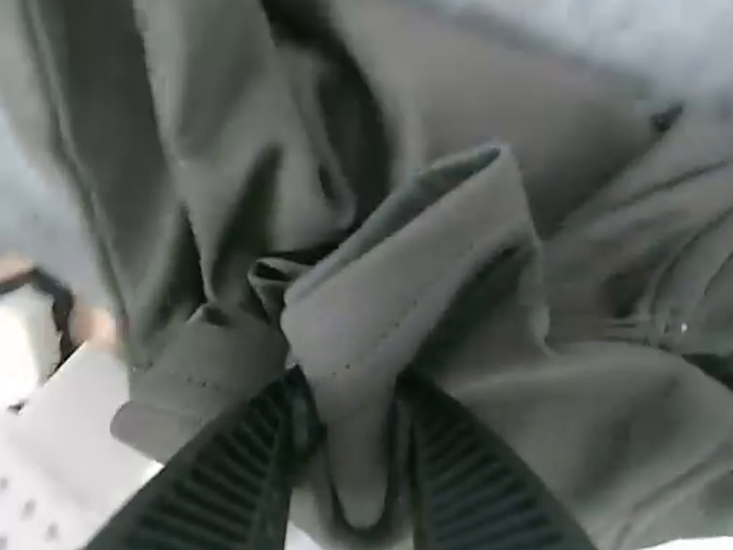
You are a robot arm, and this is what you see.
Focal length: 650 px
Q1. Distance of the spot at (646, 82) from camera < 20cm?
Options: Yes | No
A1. Yes

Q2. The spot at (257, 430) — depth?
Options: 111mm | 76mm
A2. 111mm

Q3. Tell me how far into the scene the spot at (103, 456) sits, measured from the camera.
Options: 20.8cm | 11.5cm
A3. 20.8cm

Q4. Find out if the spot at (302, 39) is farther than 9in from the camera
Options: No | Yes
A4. No

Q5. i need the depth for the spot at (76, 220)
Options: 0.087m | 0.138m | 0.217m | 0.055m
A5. 0.217m

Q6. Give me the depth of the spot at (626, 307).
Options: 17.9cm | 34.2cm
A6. 17.9cm

